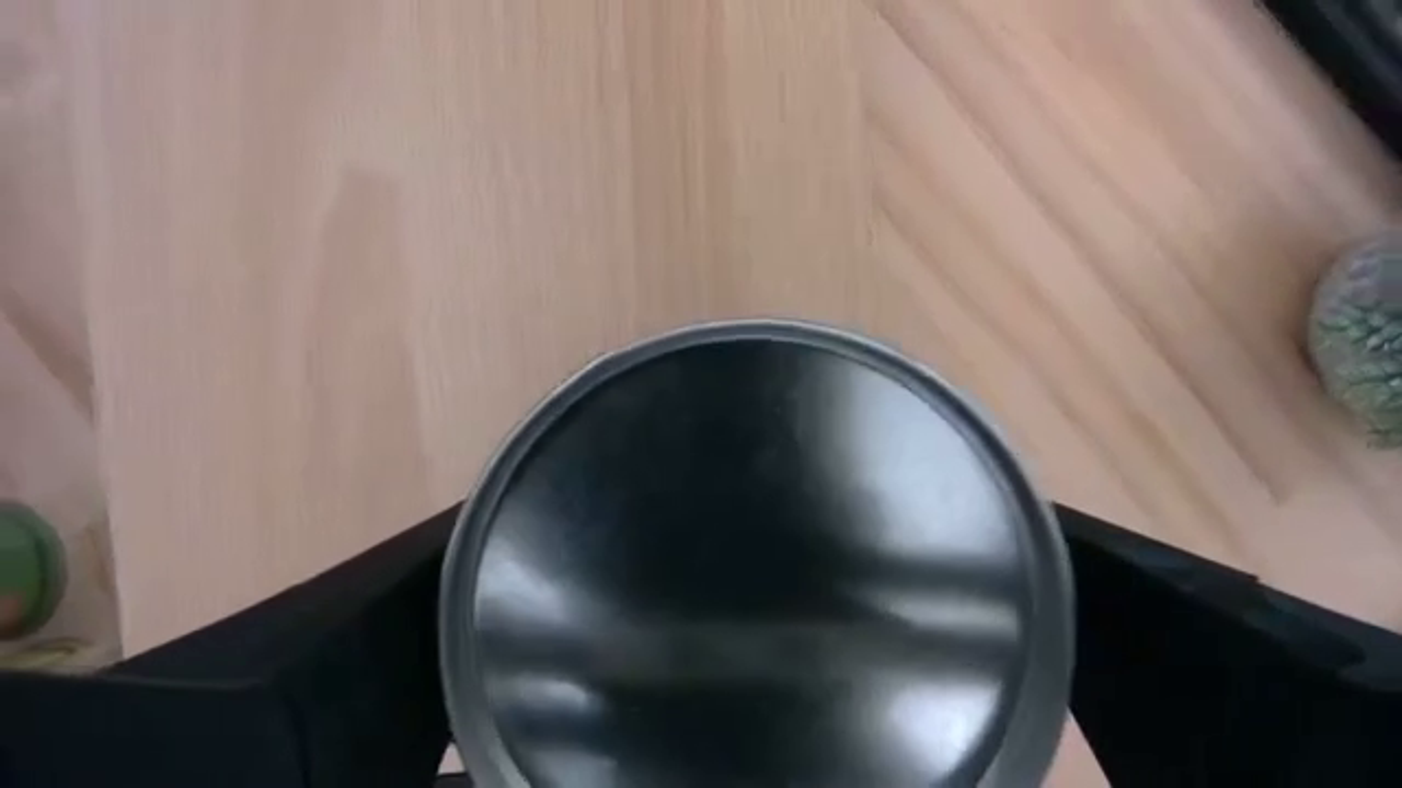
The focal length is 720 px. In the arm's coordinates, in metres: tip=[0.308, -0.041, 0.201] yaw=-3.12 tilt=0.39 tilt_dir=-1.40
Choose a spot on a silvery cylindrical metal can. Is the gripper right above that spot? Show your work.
Silvery cylindrical metal can: at (754, 557)
Going straight down, the gripper lands at: (765, 520)
Error right in the image ≈ -0.003 m
Error up in the image ≈ 0.000 m
Image right, in the arm's axes = (cos(yaw), sin(yaw)) = (cos(-3.12), sin(-3.12)) = (-1.000, -0.022)
Image up, in the arm's axes = (-sin(yaw), cos(yaw)) = (0.022, -1.000)
Move = error right * image right + error up * image up = -0.003 * (-1.000, -0.022) + 0.000 * (0.022, -1.000) = (0.003, 0.000) m
Target = tip + move = (0.308, -0.041) + (0.003, 0.000) = (0.311, -0.041) m
Length of the move = sqrt(0.003^2 + 0.000^2) = 0.003 m
Lined up (within 0.02 m)? 0.003 < 0.02, so yes
